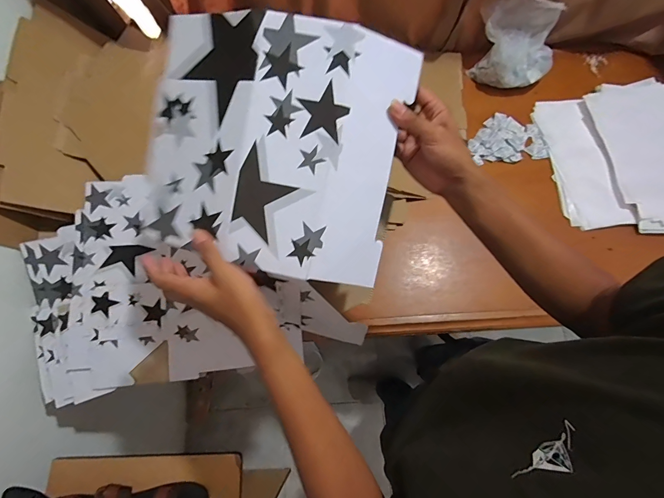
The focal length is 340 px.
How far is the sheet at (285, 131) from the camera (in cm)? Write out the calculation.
Edge pixels: (297, 13), (255, 269)
Physical size ≈ 30.4 cm
Size in the image = √((297 - 255)² + (269 - 13)²) = 259 px
Distance = focal length · physical size / size in the image = 340 · 30.4 / 259 = 39.9 cm
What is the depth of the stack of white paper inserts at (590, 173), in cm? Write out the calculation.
Edge pixels: (547, 101), (604, 227)
Physical size ≈ 34.3 cm
Size in the image = √((604 - 547)² + (227 - 101)²) = 138 px
Distance = focal length · physical size / size in the image = 340 · 34.3 / 138 = 84.5 cm
